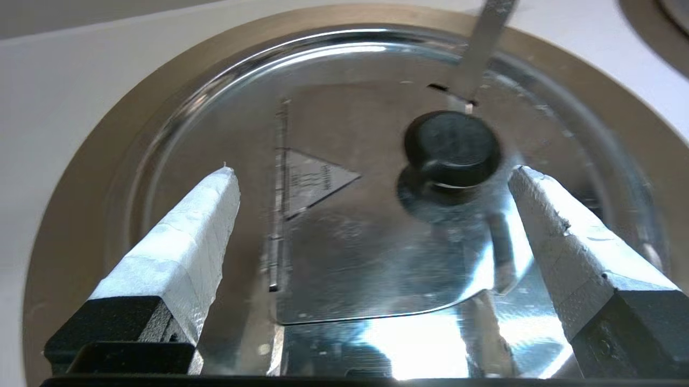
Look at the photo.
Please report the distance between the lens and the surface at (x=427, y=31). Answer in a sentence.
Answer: In this image, the depth of the surface at (x=427, y=31) is roughly 0.223 m.
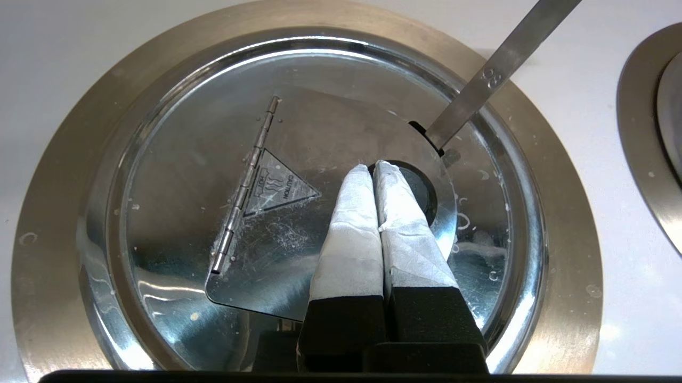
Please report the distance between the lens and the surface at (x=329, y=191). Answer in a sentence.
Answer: In this image, the depth of the surface at (x=329, y=191) is roughly 0.192 m.
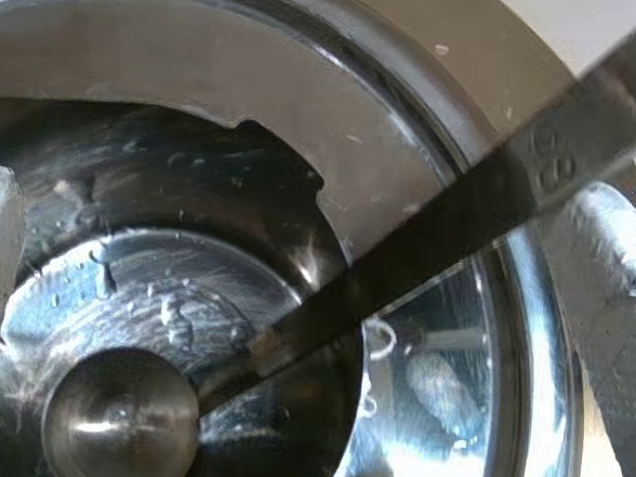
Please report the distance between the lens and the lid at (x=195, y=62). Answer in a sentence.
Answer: In this image, the depth of the lid at (x=195, y=62) is roughly 0.198 m.
